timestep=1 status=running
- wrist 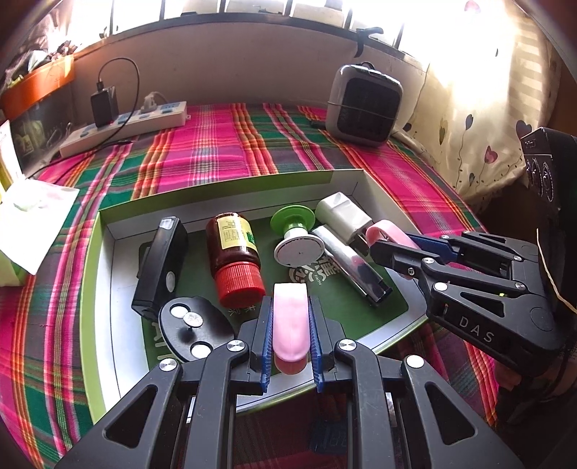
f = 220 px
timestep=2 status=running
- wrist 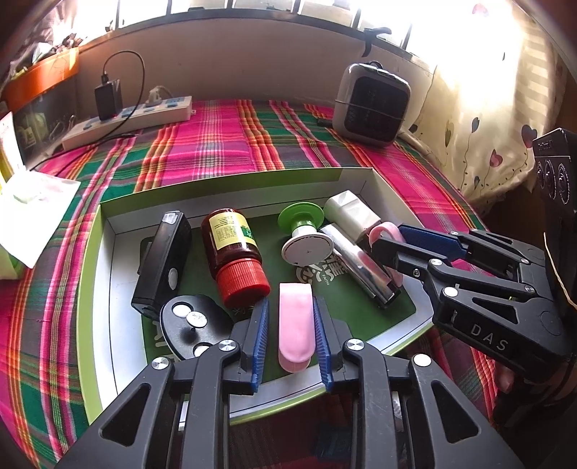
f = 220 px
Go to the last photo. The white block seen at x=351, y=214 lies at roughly 17 cm from the camera.
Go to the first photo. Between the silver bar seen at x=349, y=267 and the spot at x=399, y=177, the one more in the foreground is the silver bar seen at x=349, y=267.
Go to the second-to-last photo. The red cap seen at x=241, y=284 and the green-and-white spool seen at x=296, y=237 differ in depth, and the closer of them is the red cap.
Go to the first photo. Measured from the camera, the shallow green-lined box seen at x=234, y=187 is 17 cm away.
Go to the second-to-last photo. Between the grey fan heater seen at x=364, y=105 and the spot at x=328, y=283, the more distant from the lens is the grey fan heater seen at x=364, y=105.
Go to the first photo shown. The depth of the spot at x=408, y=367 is 6 cm.
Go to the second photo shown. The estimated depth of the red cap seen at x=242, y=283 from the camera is 11 cm.
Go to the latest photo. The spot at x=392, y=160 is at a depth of 32 cm.
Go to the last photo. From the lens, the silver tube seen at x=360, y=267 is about 15 cm away.
